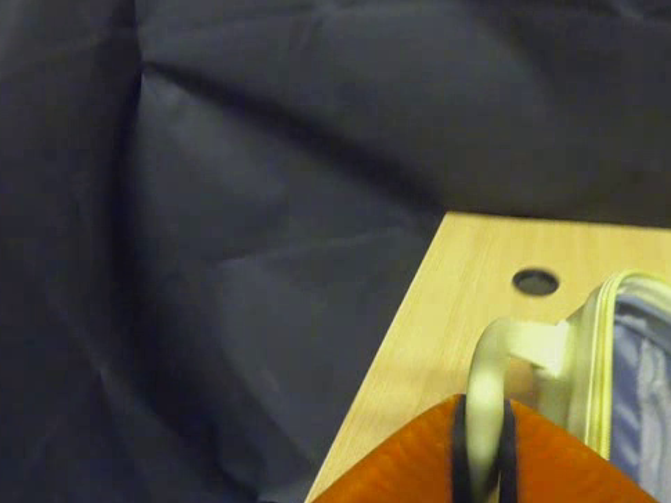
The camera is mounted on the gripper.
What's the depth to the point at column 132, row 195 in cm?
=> 57.8 centimeters
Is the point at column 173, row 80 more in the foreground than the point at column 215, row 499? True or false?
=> true
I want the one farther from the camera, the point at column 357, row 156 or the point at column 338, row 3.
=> the point at column 357, row 156
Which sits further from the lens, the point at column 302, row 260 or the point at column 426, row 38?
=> the point at column 302, row 260
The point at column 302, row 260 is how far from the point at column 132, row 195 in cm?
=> 27.7 centimeters
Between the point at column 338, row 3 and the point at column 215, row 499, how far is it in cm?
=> 94.7 centimeters
